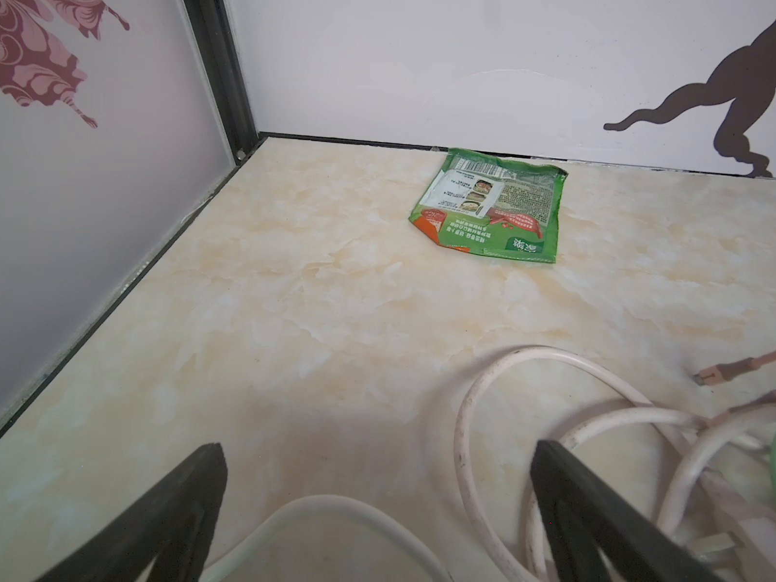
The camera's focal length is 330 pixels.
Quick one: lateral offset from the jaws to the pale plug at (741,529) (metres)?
0.145 to the right
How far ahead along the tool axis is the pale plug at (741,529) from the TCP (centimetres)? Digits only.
0.9
